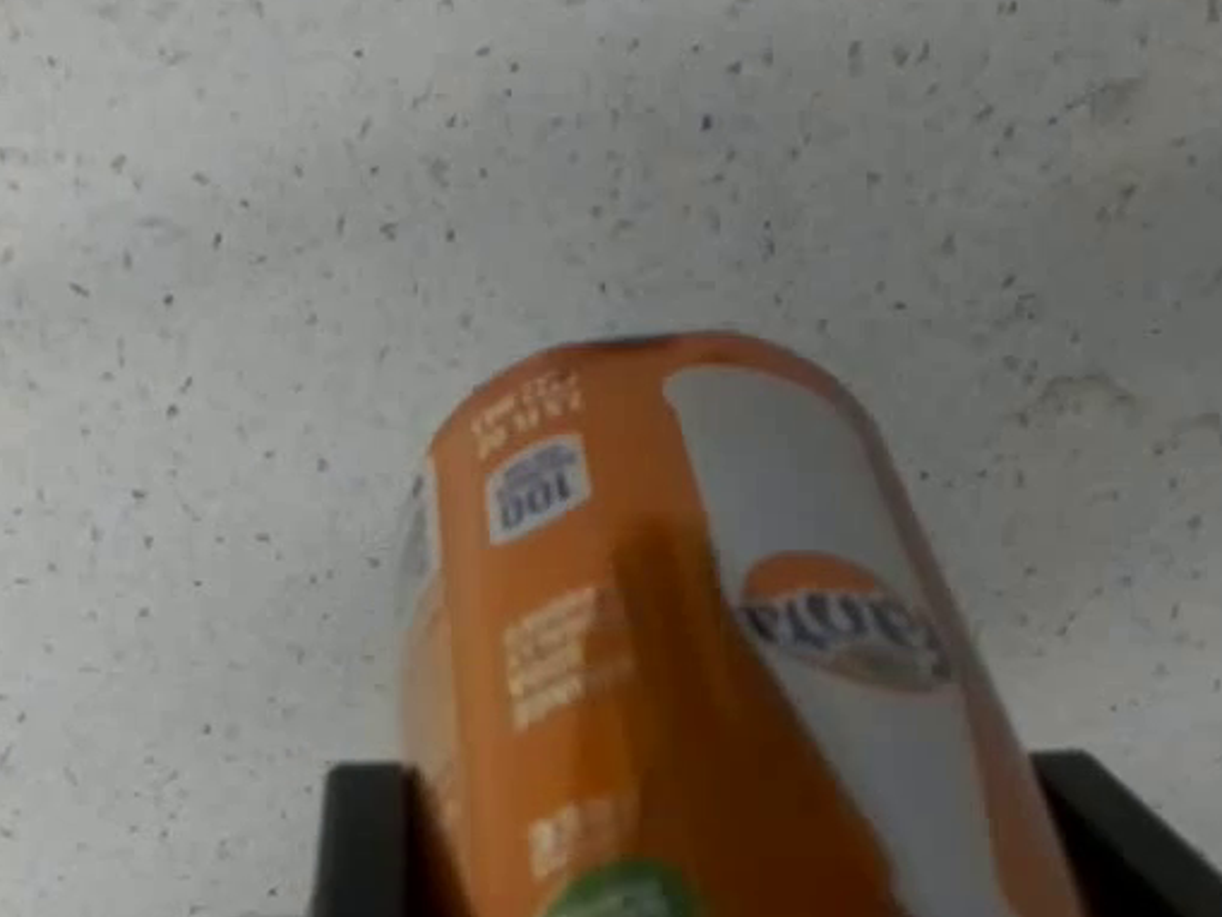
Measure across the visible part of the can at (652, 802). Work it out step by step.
Real size ≈ 4.9 cm
Edge pixels: (440, 878), (987, 683)
Size in pixels = √((987 − 440)² + (878 − 683)²) = 581 px
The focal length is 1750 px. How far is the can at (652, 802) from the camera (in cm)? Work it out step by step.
Distance = focal length × real size / size in pixels = 1750 × 4.9 / 581 = 14.8 cm
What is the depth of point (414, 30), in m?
0.33
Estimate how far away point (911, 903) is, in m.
0.12
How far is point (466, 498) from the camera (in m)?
0.17
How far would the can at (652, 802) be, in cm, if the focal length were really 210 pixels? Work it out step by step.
Distance = focal length × real size / size in pixels = 210 × 4.9 / 581 = 1.8 cm
